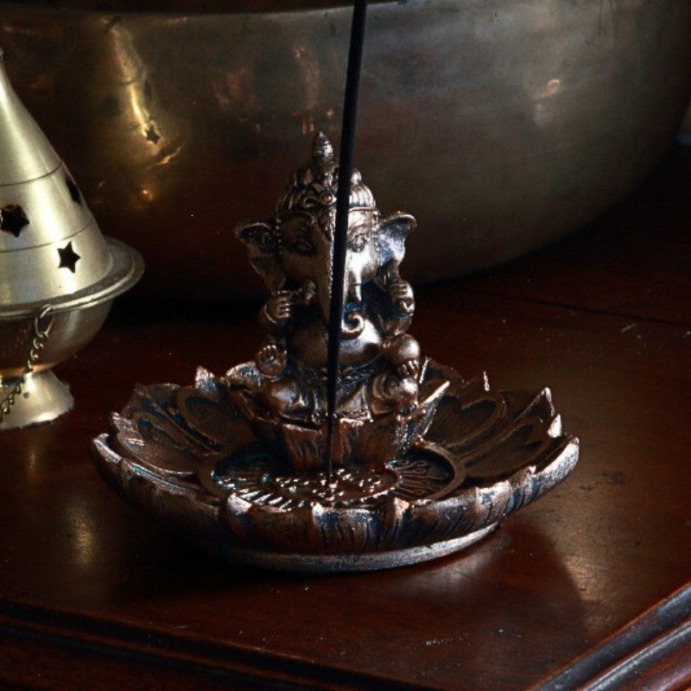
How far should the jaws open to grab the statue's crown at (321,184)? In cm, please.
1.9 centimetres
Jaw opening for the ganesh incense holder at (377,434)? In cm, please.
10.8 centimetres
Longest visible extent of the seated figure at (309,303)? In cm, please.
7.5 centimetres
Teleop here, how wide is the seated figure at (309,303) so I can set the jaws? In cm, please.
3.5 centimetres
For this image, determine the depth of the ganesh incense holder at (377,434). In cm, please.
54.8 centimetres
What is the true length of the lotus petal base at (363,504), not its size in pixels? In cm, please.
10.8 centimetres
